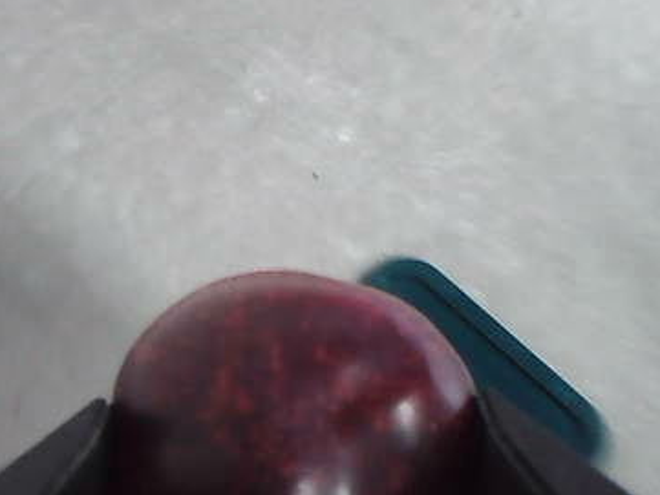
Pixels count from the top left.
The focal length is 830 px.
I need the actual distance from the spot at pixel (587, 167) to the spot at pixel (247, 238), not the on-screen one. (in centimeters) 24.4 centimeters
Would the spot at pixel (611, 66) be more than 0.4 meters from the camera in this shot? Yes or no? Yes
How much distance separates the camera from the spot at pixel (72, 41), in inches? 22.1 inches
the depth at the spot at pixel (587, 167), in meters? 0.580 meters
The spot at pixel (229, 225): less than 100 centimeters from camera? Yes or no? Yes
